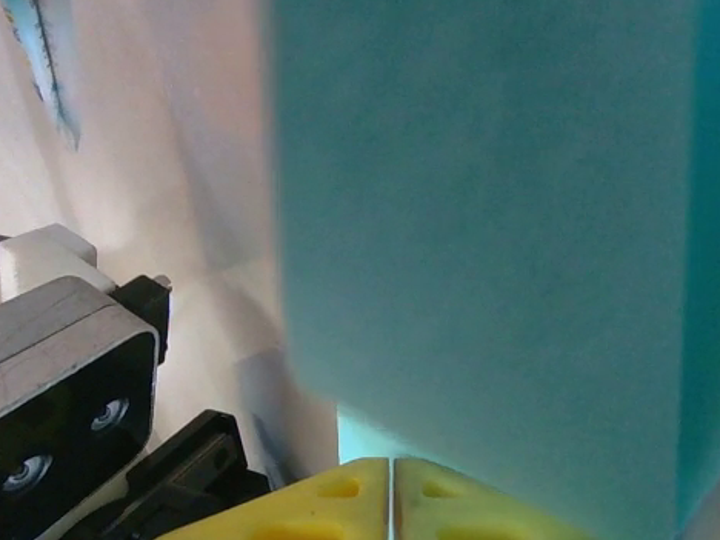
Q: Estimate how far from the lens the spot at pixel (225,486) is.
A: 7.4 inches, roughly.
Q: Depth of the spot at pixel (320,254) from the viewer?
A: Looks like 4.3 inches.
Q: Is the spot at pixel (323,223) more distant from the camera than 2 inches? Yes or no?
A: yes
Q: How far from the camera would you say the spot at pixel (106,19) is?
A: The depth is 8.3 inches.
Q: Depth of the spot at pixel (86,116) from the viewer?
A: It's roughly 12.7 inches from the lens.
